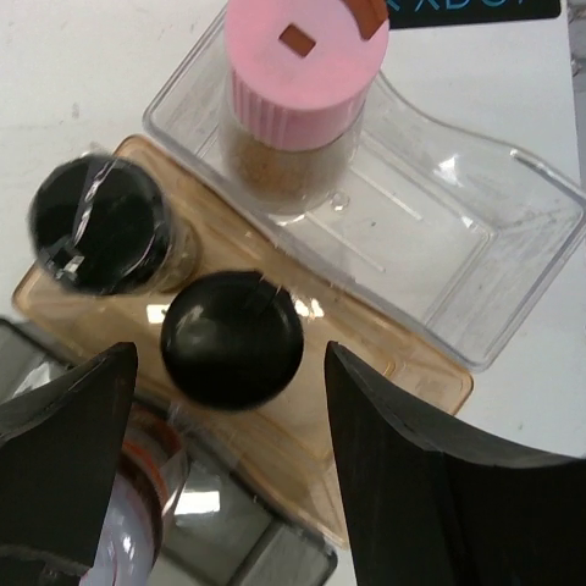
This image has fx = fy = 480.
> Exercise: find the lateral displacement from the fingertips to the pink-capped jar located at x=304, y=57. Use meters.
My estimate is 0.02m to the right.
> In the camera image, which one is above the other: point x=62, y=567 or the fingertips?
The fingertips appear above point x=62, y=567 in the camera image.
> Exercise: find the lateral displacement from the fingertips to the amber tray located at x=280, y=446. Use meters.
My estimate is 0.02m to the right.
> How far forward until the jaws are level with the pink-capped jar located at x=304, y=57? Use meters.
0.05m in the pointing direction.
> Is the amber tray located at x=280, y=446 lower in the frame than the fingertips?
Yes.
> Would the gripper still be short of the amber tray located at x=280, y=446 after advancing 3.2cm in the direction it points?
no
